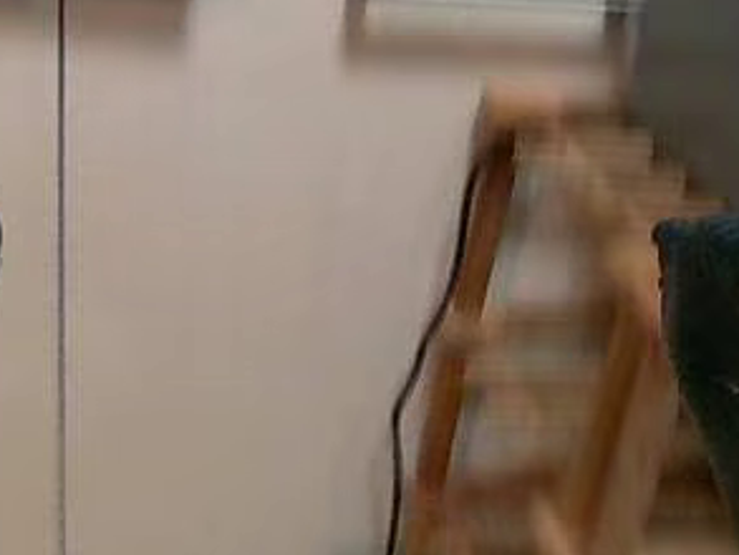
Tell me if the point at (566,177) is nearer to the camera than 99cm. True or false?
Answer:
true
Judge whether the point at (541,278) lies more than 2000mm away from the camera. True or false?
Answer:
false
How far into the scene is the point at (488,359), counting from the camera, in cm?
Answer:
Close to 80.9cm.
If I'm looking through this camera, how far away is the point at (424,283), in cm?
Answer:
Its depth is about 79.6cm.
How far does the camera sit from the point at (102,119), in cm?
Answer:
Looks like 67.1cm.
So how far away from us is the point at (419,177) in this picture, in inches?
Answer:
Maybe 29.2in.
